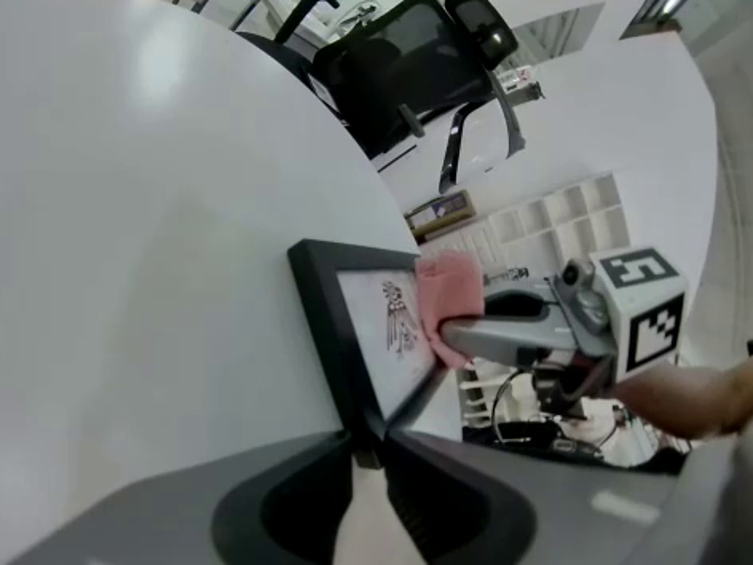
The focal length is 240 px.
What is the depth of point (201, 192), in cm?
8.5
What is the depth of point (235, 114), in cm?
10.6
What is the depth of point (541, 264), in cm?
181.8
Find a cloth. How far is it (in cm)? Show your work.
Location: (447, 300)
Edge pixels: (418, 312), (483, 307)
Apparent size = sqrt((483 - 418)^2 + (312 - 307)^2) = 65 px
Physical size ≈ 5.3 cm
Distance = focal length * physical size / apparent size = 240 * 5.3 / 65 = 19.6 cm
